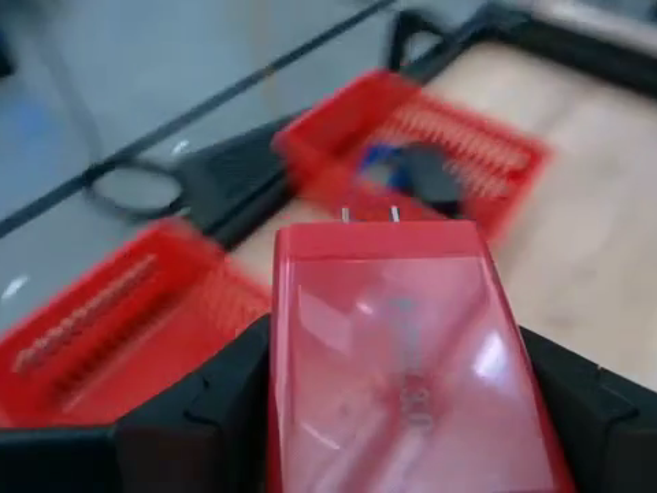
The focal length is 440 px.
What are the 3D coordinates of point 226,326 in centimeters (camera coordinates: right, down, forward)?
(-6.1, 4.8, 26.7)

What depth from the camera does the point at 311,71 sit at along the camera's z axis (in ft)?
6.553

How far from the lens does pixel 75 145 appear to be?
1669mm

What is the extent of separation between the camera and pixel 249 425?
0.075 m

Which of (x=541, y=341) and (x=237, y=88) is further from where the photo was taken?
(x=237, y=88)

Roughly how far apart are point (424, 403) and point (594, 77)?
0.516m

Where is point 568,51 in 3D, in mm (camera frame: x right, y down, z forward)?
(259, -210, 470)

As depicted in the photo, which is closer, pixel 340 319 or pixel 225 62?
pixel 340 319

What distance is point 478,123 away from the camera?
0.317 meters

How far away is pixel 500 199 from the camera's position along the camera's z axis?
31.6 centimetres

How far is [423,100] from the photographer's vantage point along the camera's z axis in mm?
335

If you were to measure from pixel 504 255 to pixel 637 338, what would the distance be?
0.095 m

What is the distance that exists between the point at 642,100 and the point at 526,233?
0.250 m

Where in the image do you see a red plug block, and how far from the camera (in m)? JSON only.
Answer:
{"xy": [403, 358], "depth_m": 0.079}

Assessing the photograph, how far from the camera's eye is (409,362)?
7.9cm

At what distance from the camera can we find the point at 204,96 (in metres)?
1.883

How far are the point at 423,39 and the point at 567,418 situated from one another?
48.2cm

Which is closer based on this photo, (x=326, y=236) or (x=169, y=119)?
(x=326, y=236)
